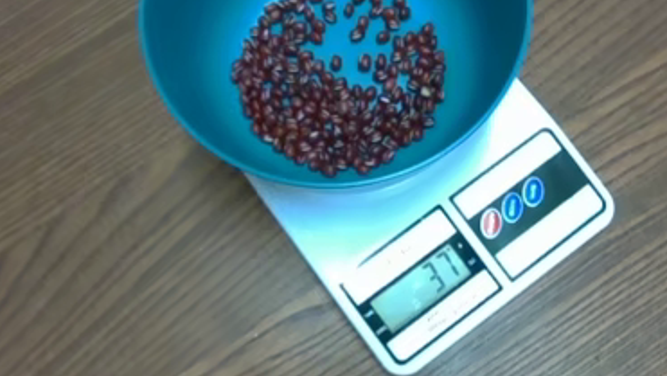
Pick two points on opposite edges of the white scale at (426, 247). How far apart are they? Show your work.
Real size ≈ 15.2 cm
Edges: (323, 281), (550, 116)
Apparent size = sqrt((550 - 323)^2 + (281 - 116)^2) = 281 px
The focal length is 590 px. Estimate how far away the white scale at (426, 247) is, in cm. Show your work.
Depth = focal length * real size / apparent size = 590 * 15.2 / 281 = 31.9 cm
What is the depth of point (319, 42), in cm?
30.9
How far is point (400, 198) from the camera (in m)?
0.310
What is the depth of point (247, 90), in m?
0.301
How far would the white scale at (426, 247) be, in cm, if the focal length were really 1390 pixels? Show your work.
Depth = focal length * real size / apparent size = 1390 * 15.2 / 281 = 75.2 cm
